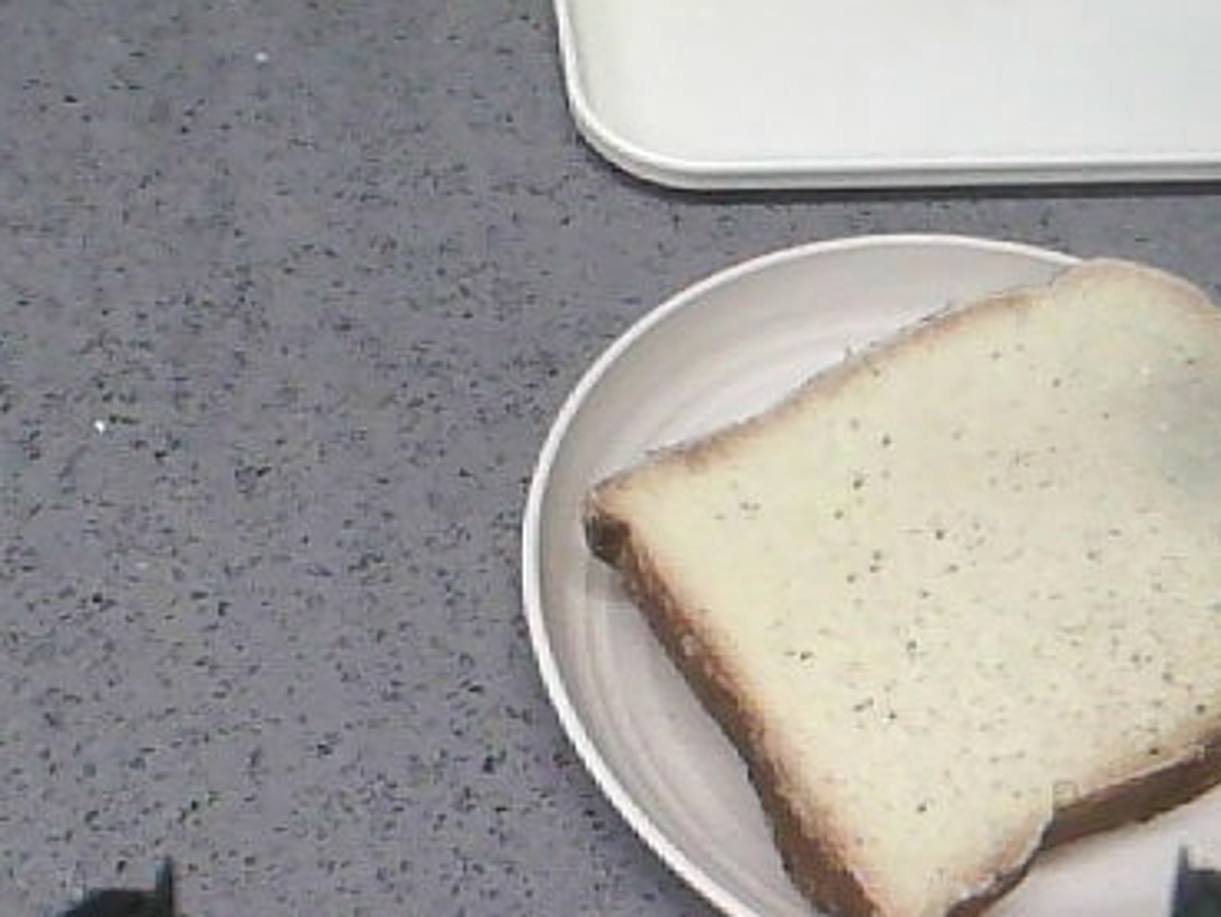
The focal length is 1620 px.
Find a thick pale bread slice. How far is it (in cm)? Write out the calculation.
Position in the image: (1037, 564)
Endpoints: (883, 345), (1163, 806)
Size in pixels = sqrt((1163 - 883)^2 + (806 - 345)^2) = 539 px
Actual size ≈ 10.8 cm
Distance = focal length * actual size / size in pixels = 1620 * 10.8 / 539 = 32.5 cm
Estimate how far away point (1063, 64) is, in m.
0.489
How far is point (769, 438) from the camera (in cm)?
32.5
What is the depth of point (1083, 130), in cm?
47.2
